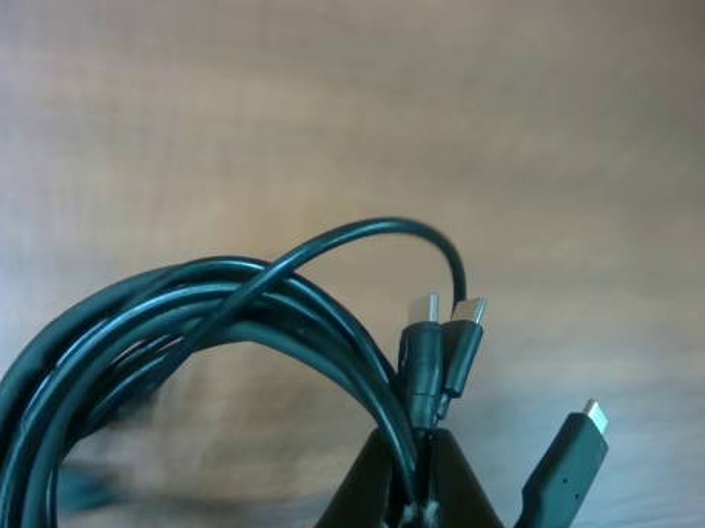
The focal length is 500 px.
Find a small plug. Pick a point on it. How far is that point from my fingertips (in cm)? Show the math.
Where the fingertips would meet: pixel (410, 456), depth ≈ 9.5 cm
Small plug: pixel (557, 487), depth ≈ 11.3 cm
Forward = object depth - fingertip depth = 11.3 - 9.5 = 1.8 cm
Right of the fingertips ≈ 3.3 cm
Down from the fingertips ≈ 1.4 cm
Total distance = √(forward² + right² + down²) = √(1.8² + 3.3² + 1.4²) = 4.0 cm
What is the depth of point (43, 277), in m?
0.163
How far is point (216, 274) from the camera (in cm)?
9.9
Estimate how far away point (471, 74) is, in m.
0.268
